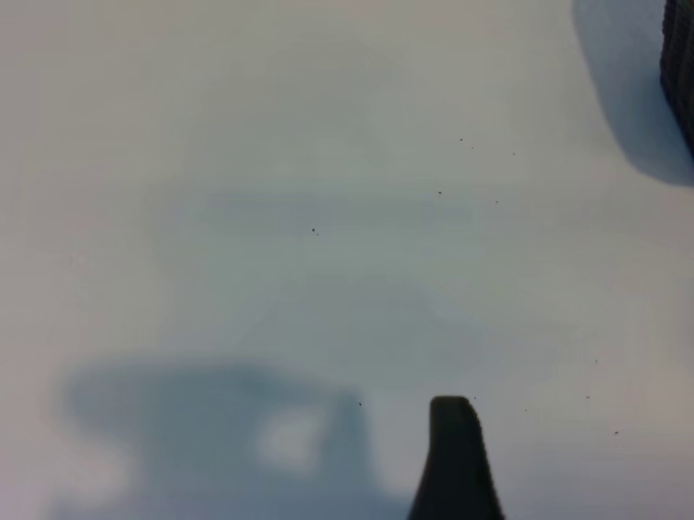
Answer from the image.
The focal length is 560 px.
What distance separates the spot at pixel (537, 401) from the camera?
10.4 inches
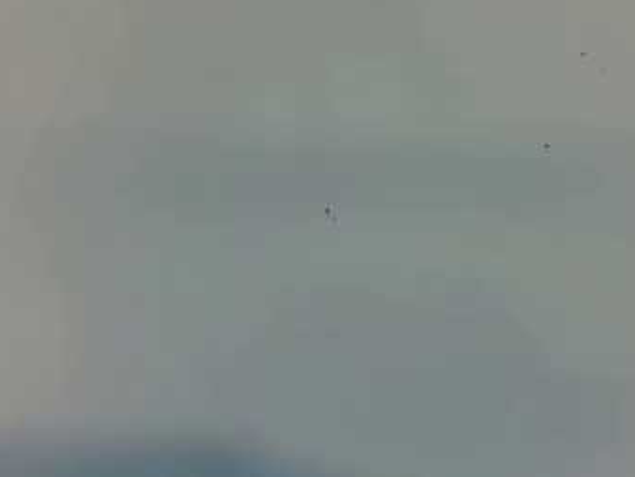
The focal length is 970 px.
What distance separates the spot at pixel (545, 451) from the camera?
10.4 inches
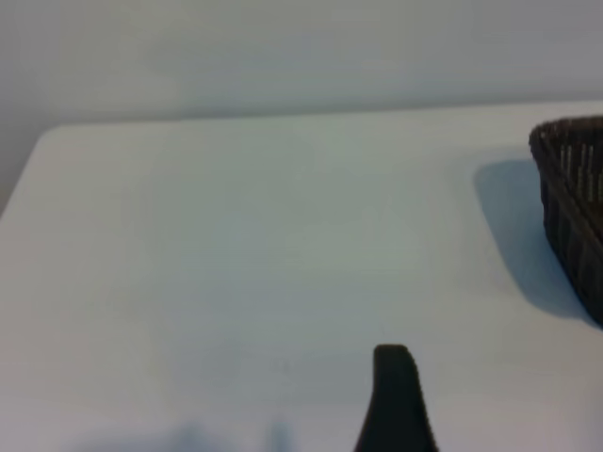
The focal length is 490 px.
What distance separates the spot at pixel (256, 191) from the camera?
19.0 inches
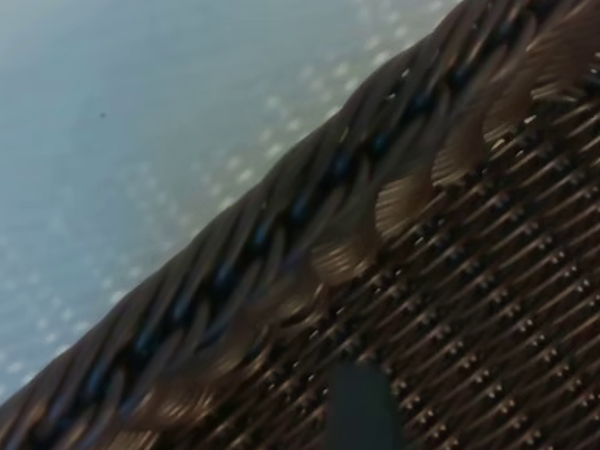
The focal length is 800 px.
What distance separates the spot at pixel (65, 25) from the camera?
9.3 inches
